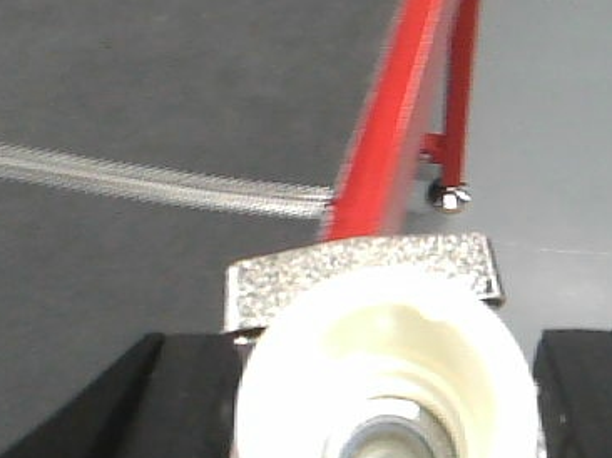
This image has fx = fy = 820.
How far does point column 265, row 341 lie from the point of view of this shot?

Depth: 11.8cm.

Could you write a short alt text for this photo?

A wrist camera looks past a pale round cup-like part towards a red bar and grey surfaces.

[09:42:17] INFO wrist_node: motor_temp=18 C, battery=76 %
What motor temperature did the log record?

The log recorded a motor temperature of 18 C.

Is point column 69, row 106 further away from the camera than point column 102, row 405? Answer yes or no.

yes

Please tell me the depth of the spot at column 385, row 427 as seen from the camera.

Approximately 11.5cm.

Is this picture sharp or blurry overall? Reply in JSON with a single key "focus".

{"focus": "blurry"}

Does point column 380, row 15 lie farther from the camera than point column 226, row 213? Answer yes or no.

yes

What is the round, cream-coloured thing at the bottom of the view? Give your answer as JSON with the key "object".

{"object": "a pale, round, cup-like part with a metallic ring in its centre, possibly a suction cup"}

